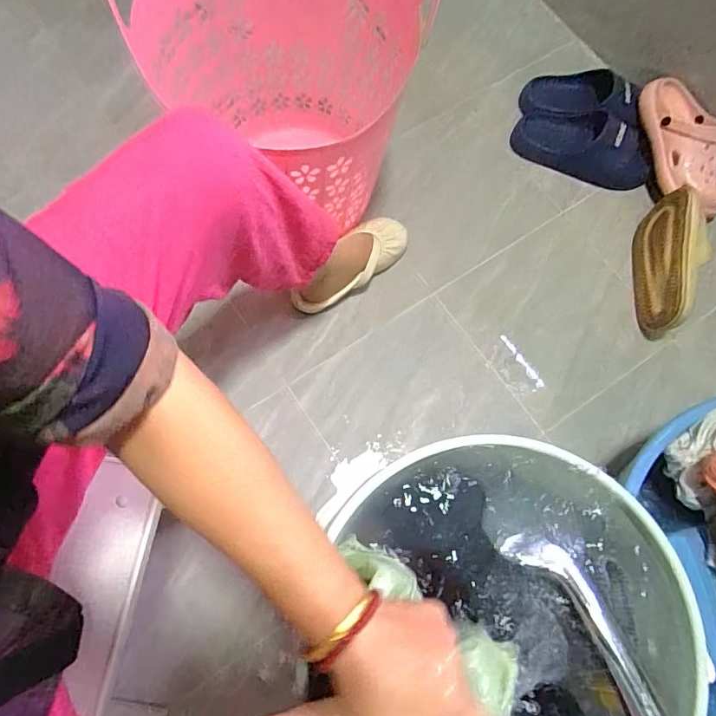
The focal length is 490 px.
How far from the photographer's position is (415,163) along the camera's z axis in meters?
1.005

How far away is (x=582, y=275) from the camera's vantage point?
931 millimetres

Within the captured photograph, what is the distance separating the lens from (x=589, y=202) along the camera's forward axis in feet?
3.232

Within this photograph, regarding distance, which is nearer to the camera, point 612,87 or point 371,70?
point 371,70

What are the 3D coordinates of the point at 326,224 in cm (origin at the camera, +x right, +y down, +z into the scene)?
(-3.8, -16.0, 60.8)

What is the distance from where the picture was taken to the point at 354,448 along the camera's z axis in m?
0.781

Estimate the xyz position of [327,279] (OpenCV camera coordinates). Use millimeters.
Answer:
(-51, -127, 823)

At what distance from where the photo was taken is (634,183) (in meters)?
1.002

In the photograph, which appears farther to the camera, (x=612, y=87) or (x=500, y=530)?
(x=612, y=87)

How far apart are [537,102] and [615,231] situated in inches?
12.65

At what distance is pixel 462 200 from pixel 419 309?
25.6cm

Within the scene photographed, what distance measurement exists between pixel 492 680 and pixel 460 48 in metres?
1.198

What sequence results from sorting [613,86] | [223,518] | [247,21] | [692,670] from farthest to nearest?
[613,86] → [247,21] → [692,670] → [223,518]

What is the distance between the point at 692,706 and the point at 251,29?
105.0 cm

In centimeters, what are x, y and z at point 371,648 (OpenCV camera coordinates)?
(0.8, 18.0, 28.5)

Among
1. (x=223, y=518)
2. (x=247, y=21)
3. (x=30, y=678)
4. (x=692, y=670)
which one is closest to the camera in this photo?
(x=223, y=518)

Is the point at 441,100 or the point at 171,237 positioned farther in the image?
the point at 441,100

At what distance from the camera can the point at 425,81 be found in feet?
3.488

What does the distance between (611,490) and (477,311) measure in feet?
1.608

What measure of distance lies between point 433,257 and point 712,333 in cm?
52.5

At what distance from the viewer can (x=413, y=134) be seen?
1.031 m

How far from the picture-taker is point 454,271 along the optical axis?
91.5 cm

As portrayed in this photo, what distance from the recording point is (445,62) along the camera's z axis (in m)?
1.101
